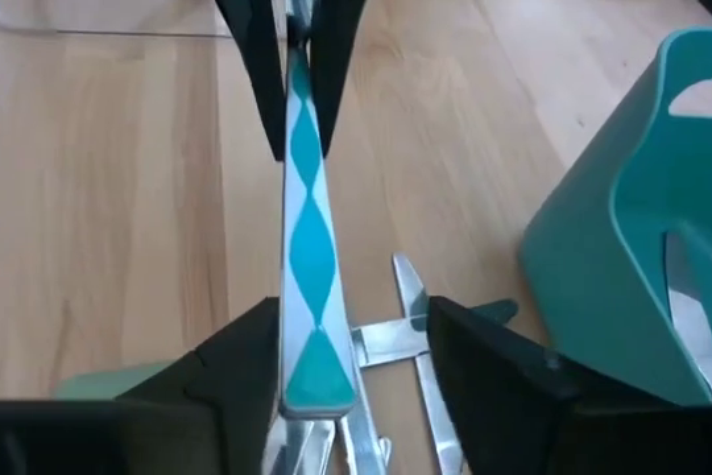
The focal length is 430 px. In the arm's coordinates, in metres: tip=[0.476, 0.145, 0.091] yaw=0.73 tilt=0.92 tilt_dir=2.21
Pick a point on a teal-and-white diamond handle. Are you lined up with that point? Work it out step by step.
Teal-and-white diamond handle: pixel (317, 354)
Going straight down, the gripper lands at: (312, 390)
Gap right in the image ~ -0.012 m
Gap up in the image ~ -0.018 m, ignoring height (the point only appears above the landing spot because of the viewpoint)
Image right, in the arm's axes = (cos(yaw), sin(yaw)) = (cos(0.73), sin(0.73)) = (0.745, 0.667)
Image up, in the arm's axes = (-sin(yaw), cos(yaw)) = (-0.667, 0.745)
Move = gap right * image right + gap up * image up = -0.012 * (0.745, 0.667) + (-0.018) * (-0.667, 0.745) = (0.003, -0.021) m
Goal = tip + move = (0.476, 0.145) + (0.003, -0.021) = (0.479, 0.124) m
Length of the move = sqrt(0.003**2 + (-0.021)**2) = 0.021 m
Lined up (within 0.02 m)? 0.021 >= 0.02, so no
